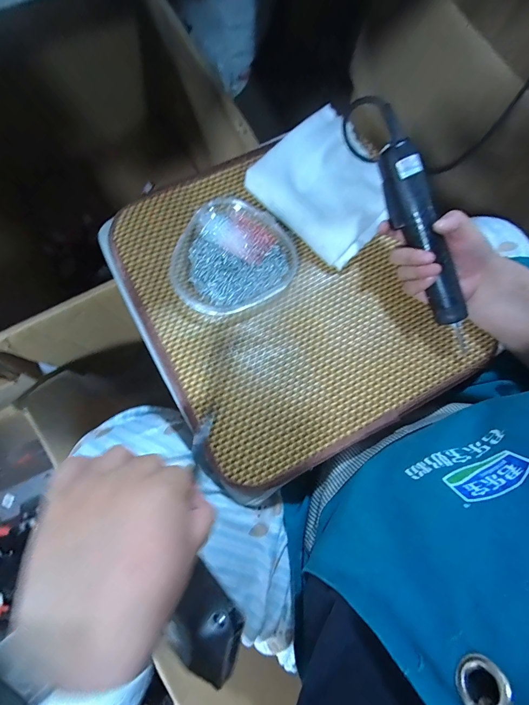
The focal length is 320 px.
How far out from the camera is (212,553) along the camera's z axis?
335 millimetres

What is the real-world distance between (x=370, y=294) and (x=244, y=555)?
0.330 m

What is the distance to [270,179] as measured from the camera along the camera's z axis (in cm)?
40.0

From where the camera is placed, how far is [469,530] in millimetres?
208

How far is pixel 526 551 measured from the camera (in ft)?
0.606

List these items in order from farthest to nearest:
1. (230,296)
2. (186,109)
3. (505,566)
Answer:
(186,109) → (230,296) → (505,566)

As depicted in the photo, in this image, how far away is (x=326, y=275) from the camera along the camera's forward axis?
1.331ft

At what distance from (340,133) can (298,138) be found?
51mm

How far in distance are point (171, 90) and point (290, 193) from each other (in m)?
0.660

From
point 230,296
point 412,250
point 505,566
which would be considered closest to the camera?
point 505,566

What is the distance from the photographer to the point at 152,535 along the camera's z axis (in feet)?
0.571

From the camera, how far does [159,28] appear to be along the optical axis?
2.196 ft

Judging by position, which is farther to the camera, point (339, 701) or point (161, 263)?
point (161, 263)

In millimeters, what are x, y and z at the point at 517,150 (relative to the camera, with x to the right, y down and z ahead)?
(368, -293, 467)

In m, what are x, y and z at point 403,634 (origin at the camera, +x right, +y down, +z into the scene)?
(0.076, 0.155, 0.177)

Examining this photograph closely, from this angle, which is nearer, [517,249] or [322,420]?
[322,420]

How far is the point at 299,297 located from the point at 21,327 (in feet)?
1.361

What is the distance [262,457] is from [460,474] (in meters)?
0.184

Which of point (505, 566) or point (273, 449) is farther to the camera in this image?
point (273, 449)

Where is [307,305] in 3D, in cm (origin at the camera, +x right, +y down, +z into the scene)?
(5.3, -5.8, 39.8)

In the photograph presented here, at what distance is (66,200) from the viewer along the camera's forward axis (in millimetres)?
891

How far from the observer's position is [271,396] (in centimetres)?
36.5

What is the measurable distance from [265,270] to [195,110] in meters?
0.595
